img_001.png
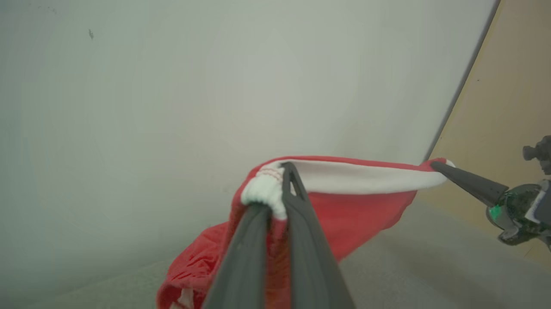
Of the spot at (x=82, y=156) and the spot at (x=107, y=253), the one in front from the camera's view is the spot at (x=82, y=156).
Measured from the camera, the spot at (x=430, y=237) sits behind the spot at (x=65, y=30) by 0.26 m.
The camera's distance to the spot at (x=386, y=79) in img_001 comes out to 0.61 m.
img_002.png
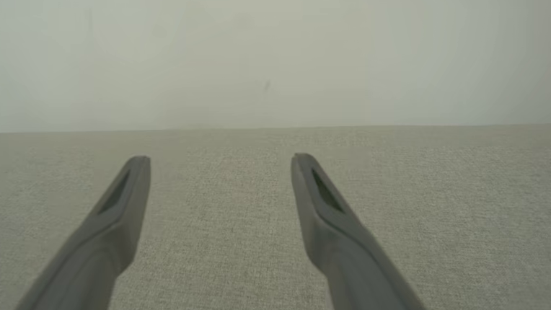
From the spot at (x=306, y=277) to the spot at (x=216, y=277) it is 0.05 m.
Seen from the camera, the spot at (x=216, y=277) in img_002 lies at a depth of 0.20 m.
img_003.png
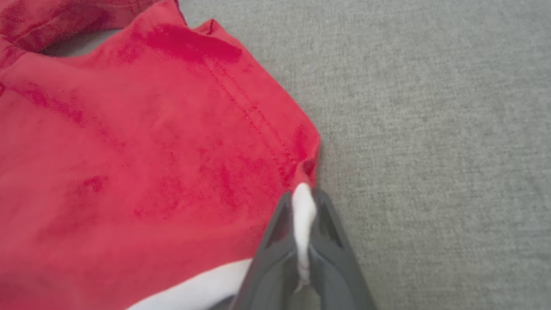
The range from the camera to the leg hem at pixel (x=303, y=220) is 0.09 m.
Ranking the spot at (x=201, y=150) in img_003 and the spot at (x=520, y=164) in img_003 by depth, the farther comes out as the spot at (x=201, y=150) in img_003.
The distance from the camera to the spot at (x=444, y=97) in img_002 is 0.52 m.
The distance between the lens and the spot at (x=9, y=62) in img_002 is 0.57 m.
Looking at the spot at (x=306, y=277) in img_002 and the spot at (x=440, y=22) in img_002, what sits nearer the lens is the spot at (x=306, y=277) in img_002.
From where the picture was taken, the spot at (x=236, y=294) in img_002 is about 0.19 m away.
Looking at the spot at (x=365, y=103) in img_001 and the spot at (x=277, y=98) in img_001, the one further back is the spot at (x=365, y=103) in img_001.
